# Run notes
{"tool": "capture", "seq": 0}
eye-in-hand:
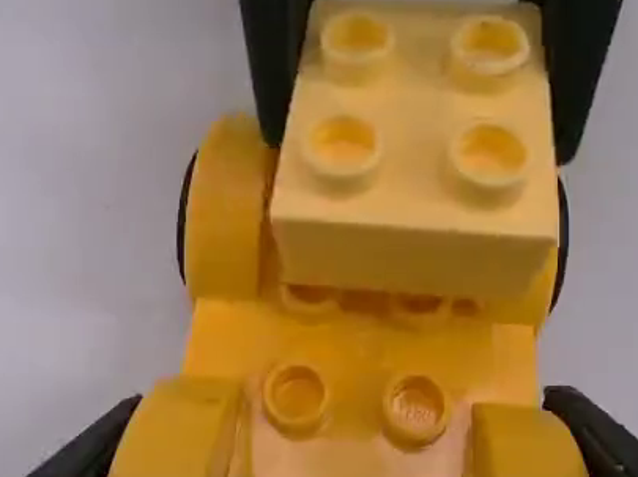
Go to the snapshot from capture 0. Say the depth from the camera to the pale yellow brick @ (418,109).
7.7 cm
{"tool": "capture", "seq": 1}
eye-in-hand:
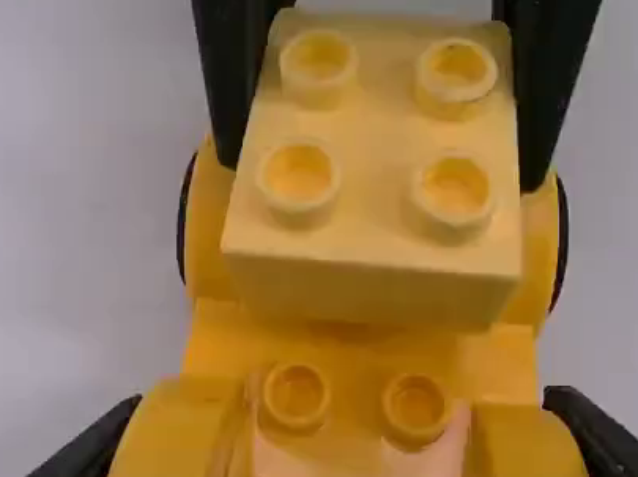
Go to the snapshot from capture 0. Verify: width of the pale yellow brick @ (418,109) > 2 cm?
Yep
